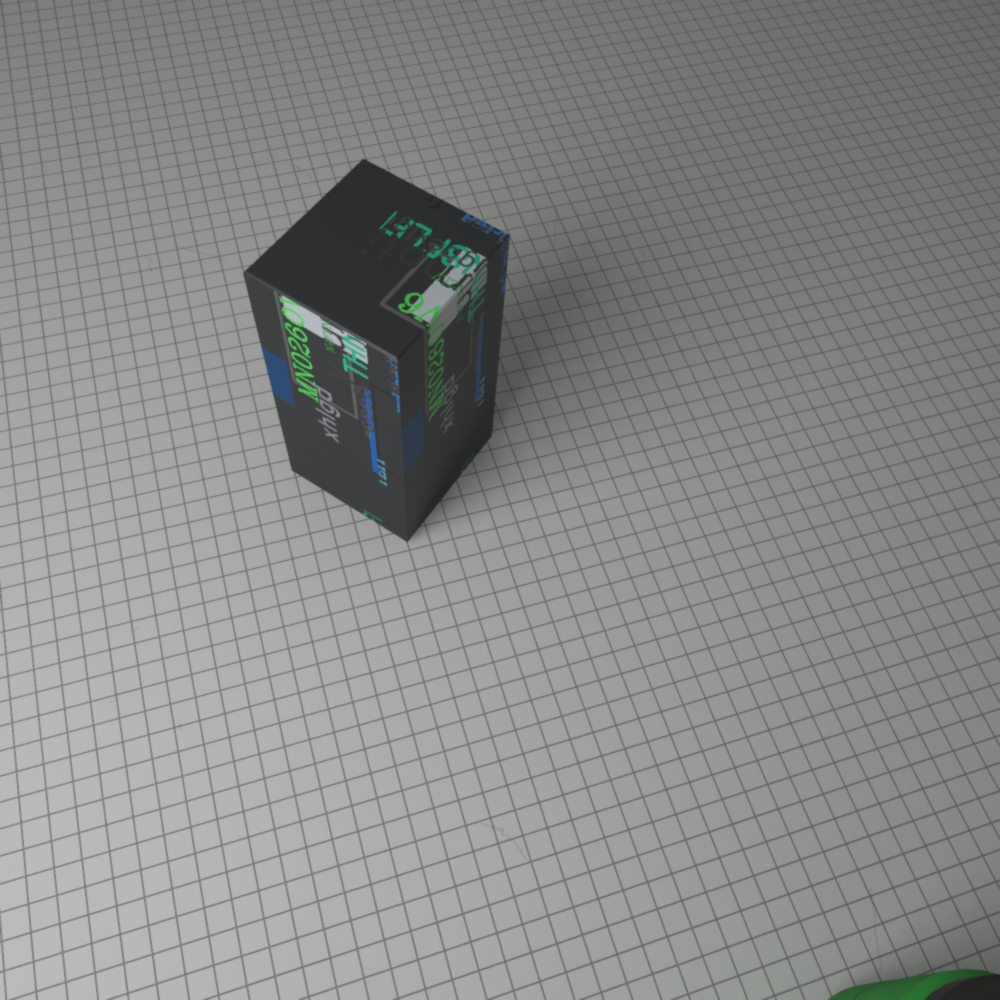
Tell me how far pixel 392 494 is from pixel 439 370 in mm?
69

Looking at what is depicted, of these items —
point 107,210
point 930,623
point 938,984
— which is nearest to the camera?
point 938,984

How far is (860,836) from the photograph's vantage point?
0.396 meters

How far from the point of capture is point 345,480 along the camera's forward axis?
0.433m

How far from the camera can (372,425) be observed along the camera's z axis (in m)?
0.377

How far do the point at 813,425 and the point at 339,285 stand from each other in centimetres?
25.8

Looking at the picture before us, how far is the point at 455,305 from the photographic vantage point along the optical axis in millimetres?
349

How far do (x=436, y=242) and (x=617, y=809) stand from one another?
0.228m

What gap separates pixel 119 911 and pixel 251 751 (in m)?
0.072

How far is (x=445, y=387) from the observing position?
0.384 metres

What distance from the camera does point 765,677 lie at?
1.396 feet

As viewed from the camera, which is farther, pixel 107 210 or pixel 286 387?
pixel 107 210

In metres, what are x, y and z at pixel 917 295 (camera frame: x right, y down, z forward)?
(0.223, -0.109, 0.535)

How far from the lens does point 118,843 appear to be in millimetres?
379

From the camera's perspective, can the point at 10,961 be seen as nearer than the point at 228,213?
Yes

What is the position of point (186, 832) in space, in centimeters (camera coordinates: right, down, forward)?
(-12.0, 12.7, 38.2)

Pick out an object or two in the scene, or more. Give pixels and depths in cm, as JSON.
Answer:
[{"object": "box", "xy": [382, 342], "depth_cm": 33.2}]

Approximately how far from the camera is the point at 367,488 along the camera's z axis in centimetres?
42.6
